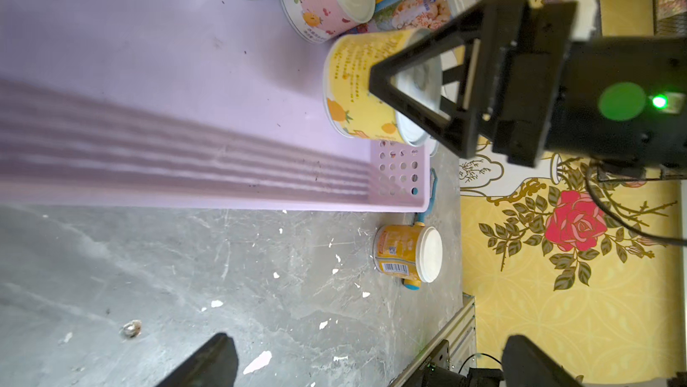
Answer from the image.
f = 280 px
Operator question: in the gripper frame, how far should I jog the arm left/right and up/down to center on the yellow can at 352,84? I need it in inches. You'd move 0.3 inches to the left and 2.4 inches up.
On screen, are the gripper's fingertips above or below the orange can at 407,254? In the 2D image, the gripper's fingertips are below the orange can at 407,254.
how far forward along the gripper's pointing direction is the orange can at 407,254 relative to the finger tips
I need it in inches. 8.6 inches ahead.
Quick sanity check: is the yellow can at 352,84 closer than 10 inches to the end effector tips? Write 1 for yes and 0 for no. 1
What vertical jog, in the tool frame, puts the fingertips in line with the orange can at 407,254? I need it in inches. The up/down move of the end effector in its own frame that lines it up with the orange can at 407,254 is 5.5 inches down.
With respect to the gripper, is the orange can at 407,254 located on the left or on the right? Looks like right.
